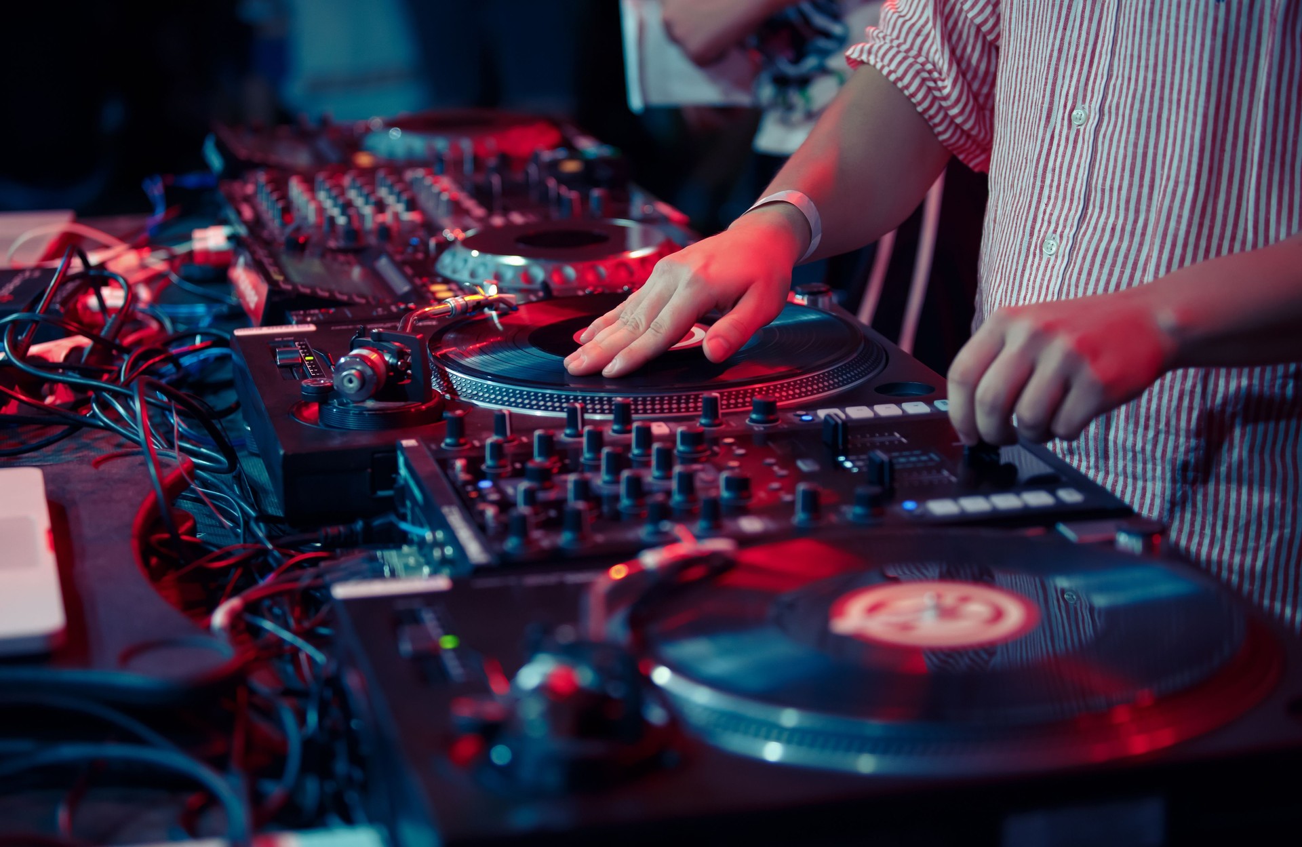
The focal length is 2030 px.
the vinyl record at (953, 656) maximum length ... 11.9 inches.
the record label at (932, 614) real-world length ... 4.0 inches.
3D dist the record label at (932, 614) to the vinyl record at (953, 656) ... 1.5 inches.
